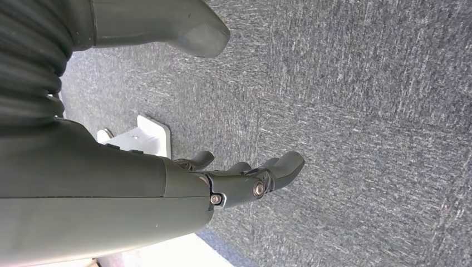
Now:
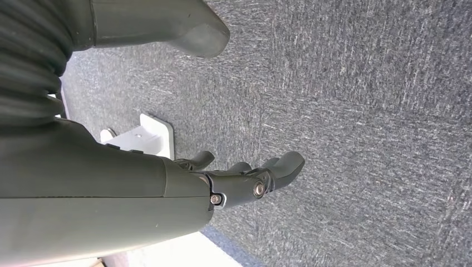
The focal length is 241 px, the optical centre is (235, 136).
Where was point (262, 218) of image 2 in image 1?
[258, 222]
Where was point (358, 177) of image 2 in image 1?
[353, 183]
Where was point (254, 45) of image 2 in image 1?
[252, 50]
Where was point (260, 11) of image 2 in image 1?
[258, 16]
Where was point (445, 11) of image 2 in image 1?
[440, 22]
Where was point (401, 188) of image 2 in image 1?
[396, 195]
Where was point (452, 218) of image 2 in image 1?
[445, 225]
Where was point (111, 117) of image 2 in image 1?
[108, 117]
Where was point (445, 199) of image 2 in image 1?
[439, 207]
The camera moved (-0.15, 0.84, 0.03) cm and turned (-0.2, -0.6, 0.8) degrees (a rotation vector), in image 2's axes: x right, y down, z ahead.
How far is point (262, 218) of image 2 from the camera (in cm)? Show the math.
Match in image 1: (258, 222)
Lens distortion: small
With the camera's turn undone = (258, 222) rotated by (0.2, 0.6, -0.8) degrees = (262, 221)
Parallax in y = 221 − 218 = 3 px, too small to triangulate
Depth by eye ≈ 73.3 cm
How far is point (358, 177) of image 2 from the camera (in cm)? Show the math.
Match in image 1: (353, 183)
Lens distortion: small
With the camera's turn undone = (353, 183) rotated by (0.2, 0.6, -0.8) degrees = (357, 181)
Parallax in y = 181 − 177 = 4 px, too small to triangulate
Depth by eye ≈ 50.6 cm
